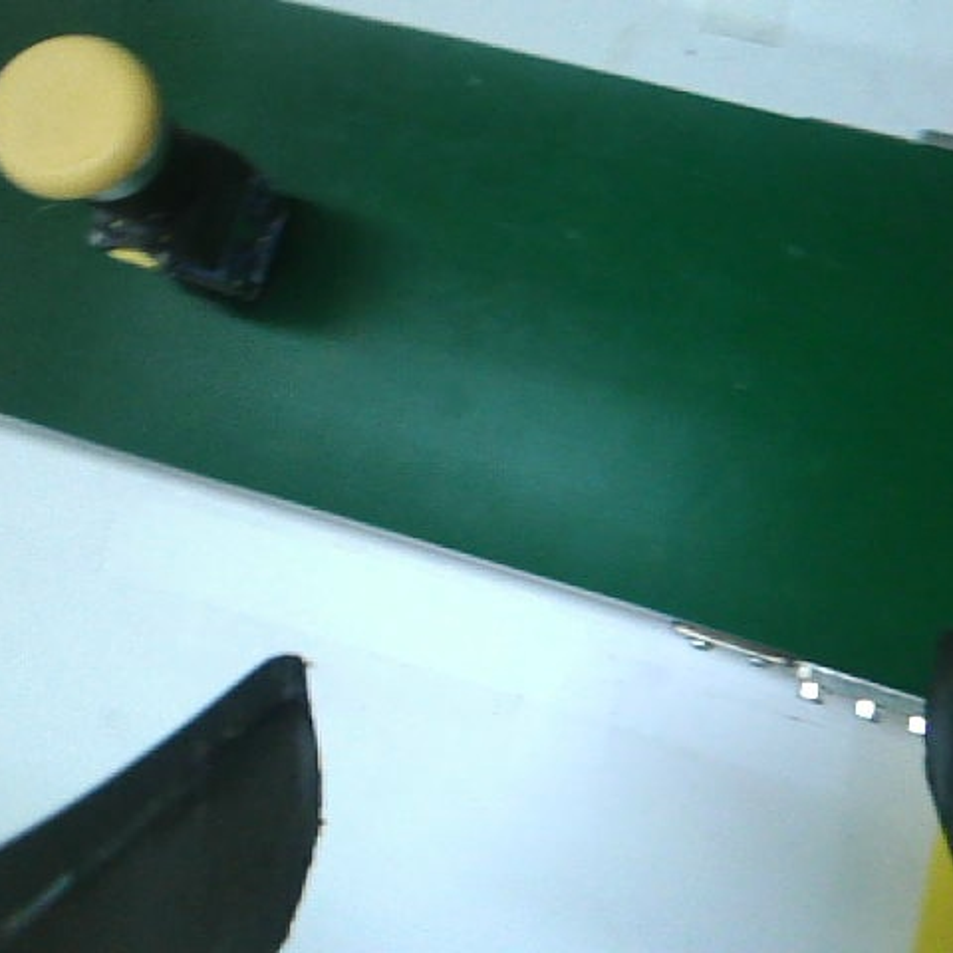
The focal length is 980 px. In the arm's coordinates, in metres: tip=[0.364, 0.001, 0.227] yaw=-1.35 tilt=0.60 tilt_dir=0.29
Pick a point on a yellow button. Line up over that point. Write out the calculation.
Yellow button: pixel (74, 104)
Going straight down, the gripper lands at: (666, 704)
Gap right in the image ≈ -0.122 m
Gap up in the image ≈ 0.130 m
Image right, in the arm's axes = (cos(yaw), sin(yaw)) = (cos(-1.35), sin(-1.35)) = (0.219, -0.976)
Image up, in the arm's axes = (-sin(yaw), cos(yaw)) = (0.976, 0.219)
Move = gap right · image right + gap up · image up = -0.122 · (0.219, -0.976) + 0.130 · (0.976, 0.219) = (0.100, 0.148) m
New position = tip + move = (0.364, 0.001) + (0.100, 0.148) = (0.464, 0.149) m
Length of the move = √(0.100² + 0.148²) = 0.179 m
Lined up to begin with (within 0.02 m)? 0.179 ≥ 0.02, so no
